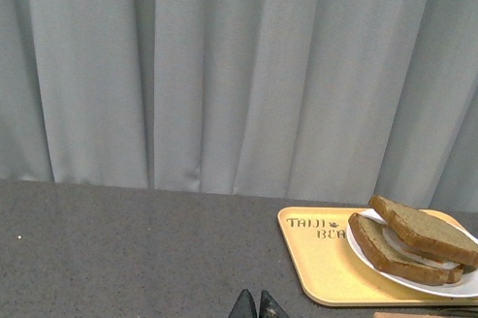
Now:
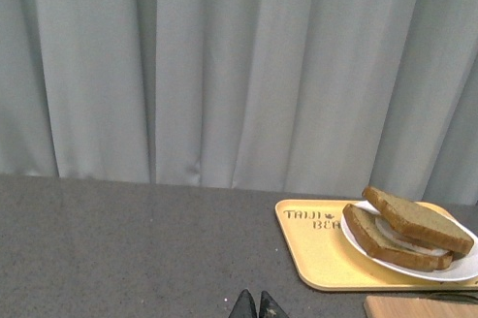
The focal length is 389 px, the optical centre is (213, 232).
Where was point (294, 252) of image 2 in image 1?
[297, 264]
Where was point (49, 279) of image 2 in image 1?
[42, 293]
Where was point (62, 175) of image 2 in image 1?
[57, 180]
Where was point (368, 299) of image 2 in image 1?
[376, 315]
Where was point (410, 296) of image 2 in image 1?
[420, 312]
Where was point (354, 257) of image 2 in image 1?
[360, 269]
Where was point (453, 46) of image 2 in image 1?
[465, 48]
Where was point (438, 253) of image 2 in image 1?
[449, 266]
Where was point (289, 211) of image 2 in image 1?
[292, 219]
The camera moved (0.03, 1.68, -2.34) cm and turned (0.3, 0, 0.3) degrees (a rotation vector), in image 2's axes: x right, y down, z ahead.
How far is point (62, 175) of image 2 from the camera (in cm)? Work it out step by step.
Match in image 1: (57, 180)
Lens distortion: small
Without the rotation = (57, 180) rotated by (-0.3, 0, -0.3) degrees = (57, 183)
Shift in y = 183 − 175 = 8 px, too small to triangulate
Depth by eye ≈ 73.7 cm
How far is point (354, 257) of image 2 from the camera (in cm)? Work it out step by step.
Match in image 1: (360, 269)
Lens distortion: small
Without the rotation = (360, 269) rotated by (-0.3, 0, -0.3) degrees = (360, 270)
Shift in y = 270 − 257 = 13 px
Pixels from centre = 270 − 232 = 38 px
Depth = (focal length × move down − pixels from centre × move ahead) ÷ shift = (389 × 1.68 − 38 × (-2.34)) ÷ 13 = (653.52 − (-88.92)) ÷ 13 = 742.44 ÷ 13 = 57.1 cm
